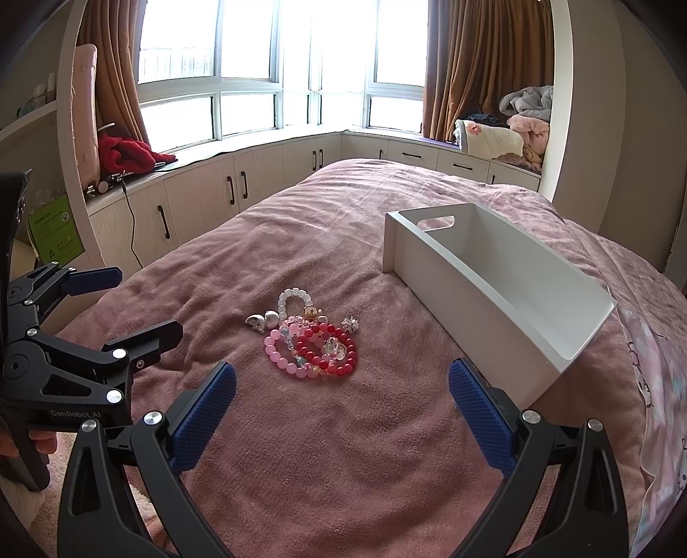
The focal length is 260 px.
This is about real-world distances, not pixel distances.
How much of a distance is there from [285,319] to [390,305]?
135 mm

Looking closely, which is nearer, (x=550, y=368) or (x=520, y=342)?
(x=550, y=368)

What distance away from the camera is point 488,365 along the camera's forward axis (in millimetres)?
237

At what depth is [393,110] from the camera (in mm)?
1994

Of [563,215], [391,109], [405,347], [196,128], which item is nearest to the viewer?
[405,347]

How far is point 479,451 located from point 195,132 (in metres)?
1.931

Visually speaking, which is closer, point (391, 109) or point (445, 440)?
point (445, 440)

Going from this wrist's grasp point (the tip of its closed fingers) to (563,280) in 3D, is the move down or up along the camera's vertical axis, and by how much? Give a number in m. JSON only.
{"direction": "up", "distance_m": 0.044}

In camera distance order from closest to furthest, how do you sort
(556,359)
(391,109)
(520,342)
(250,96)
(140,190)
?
(556,359)
(520,342)
(140,190)
(250,96)
(391,109)

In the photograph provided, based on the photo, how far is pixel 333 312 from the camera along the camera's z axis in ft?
1.084

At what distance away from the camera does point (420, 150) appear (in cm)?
156.0

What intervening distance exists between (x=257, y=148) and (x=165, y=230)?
57.5cm

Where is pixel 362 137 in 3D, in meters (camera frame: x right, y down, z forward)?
(0.133, -1.056, 1.674)

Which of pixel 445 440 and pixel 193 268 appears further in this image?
pixel 193 268

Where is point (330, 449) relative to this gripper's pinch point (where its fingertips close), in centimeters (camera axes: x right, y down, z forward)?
(-1.2, 10.6, 6.8)

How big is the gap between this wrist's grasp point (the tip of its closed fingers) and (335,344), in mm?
161

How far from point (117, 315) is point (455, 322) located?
18.12 inches

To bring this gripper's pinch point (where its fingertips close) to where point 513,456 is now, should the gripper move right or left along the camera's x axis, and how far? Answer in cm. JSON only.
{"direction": "right", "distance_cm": 5.1}

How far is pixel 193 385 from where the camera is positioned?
235 millimetres

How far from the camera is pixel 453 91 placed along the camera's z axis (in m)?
1.479

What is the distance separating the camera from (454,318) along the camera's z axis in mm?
281

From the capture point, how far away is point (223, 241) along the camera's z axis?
44.3cm

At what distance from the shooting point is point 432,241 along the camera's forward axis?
11.22 inches

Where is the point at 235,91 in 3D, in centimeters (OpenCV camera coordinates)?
(-75.2, -135.8, 136.1)

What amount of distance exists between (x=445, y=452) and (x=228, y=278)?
1.170ft

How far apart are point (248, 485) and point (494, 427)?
199mm

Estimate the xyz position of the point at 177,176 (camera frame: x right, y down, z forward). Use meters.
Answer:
(-0.589, -0.389, 0.743)
